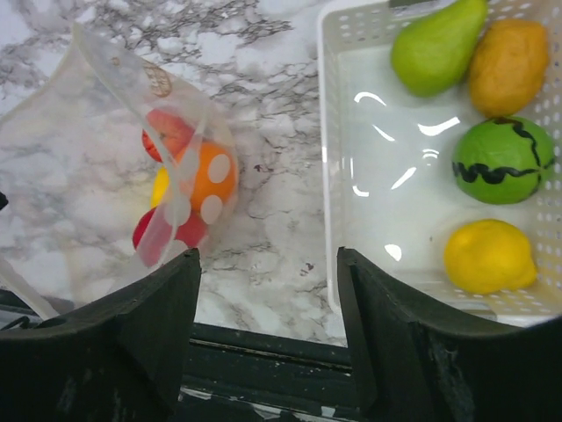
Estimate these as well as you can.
**Question:** To protect a centred gripper from the red toy fruit at (176,134), on which side should a bumper pad go, left or right?
[1] left
[2] right
**Answer:** 1

**Question:** Which side should I shove the green pear from, right or left, so it slides out of the frame across the closer side edge?
[1] right
[2] left
**Answer:** 2

**Question:** Pick the item nearer the photo's right edge: the red toy fruit at (176,134) or the yellow fruit at (488,259)?
[1] the yellow fruit
[2] the red toy fruit
**Answer:** 1

